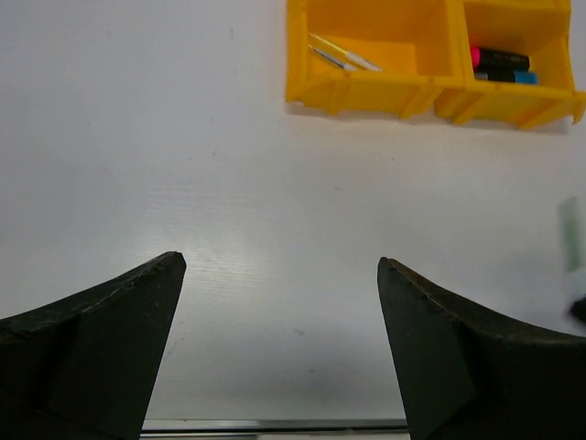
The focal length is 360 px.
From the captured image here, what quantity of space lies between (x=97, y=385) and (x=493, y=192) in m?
0.45

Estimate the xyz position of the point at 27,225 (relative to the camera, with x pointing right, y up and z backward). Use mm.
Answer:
(-267, -3, -358)

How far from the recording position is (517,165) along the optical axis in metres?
0.44

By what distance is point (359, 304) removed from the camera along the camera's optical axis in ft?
1.25

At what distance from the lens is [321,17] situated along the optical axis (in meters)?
0.42

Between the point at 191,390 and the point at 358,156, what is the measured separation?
11.96 inches

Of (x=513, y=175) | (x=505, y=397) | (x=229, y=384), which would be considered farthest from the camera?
(x=513, y=175)

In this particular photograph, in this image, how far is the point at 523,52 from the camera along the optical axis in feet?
1.52

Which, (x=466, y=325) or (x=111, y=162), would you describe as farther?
(x=111, y=162)

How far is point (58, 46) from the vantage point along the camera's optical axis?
1.319 ft

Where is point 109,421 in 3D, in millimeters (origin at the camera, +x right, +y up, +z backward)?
(-48, -52, -93)

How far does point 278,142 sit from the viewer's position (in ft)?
1.34

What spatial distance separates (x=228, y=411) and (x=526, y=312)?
0.34 meters

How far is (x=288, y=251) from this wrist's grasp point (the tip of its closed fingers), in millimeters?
234

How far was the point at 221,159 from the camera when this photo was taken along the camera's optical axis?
0.40 meters

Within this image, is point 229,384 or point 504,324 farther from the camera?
point 229,384

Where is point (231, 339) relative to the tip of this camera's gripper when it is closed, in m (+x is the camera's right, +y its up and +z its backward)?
(-0.056, -0.099, -0.208)

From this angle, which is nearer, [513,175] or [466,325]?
[466,325]

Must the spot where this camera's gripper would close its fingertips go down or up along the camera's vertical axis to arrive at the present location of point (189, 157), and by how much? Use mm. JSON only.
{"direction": "up", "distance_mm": 89}

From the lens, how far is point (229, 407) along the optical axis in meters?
0.34

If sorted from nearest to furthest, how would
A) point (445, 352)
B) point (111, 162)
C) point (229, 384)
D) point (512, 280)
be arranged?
point (445, 352) < point (229, 384) < point (111, 162) < point (512, 280)

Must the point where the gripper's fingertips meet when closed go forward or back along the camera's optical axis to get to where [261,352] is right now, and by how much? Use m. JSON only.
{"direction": "forward", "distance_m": 0.209}

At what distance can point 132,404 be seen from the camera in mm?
106

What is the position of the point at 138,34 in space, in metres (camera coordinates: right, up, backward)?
(-0.181, 0.221, -0.417)

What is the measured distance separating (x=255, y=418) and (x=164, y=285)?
0.27 meters

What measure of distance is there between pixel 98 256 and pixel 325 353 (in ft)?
0.82

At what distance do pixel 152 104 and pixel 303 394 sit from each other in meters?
0.35
